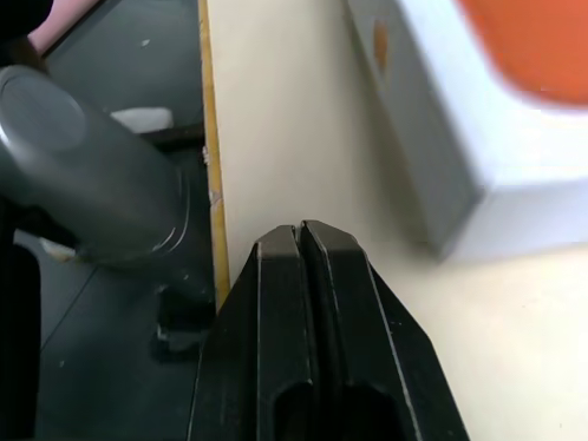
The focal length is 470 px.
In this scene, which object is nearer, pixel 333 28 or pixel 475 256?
pixel 475 256

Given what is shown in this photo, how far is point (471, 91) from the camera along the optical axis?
0.08 m

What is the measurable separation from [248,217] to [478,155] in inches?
2.09

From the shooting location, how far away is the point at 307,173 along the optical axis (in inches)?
4.70

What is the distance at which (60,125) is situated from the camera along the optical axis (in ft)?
0.99

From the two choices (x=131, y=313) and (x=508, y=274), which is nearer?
(x=508, y=274)

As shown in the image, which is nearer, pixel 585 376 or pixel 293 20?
pixel 585 376

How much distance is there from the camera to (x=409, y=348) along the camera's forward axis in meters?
0.06

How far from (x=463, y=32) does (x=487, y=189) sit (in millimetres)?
32

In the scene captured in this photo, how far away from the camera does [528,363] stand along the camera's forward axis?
93 millimetres

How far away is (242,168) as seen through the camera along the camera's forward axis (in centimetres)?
12.0

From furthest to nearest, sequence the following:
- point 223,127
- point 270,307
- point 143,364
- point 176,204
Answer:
point 143,364, point 176,204, point 223,127, point 270,307

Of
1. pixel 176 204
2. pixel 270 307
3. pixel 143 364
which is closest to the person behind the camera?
pixel 270 307

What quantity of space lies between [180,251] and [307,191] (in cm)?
31.8

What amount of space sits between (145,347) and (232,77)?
2.394ft

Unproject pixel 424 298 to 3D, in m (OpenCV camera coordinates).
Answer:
(0.028, 0.017, 0.100)

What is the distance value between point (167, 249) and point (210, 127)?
0.29 meters

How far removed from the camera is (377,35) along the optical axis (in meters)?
0.12

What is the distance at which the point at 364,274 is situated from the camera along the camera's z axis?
7.1 cm

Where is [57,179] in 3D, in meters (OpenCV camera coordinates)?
(-0.156, -0.027, 0.299)

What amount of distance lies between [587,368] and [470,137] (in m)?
0.05

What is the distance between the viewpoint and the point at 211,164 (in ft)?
0.40

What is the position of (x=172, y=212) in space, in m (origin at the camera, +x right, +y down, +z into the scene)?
(-0.103, -0.007, 0.392)
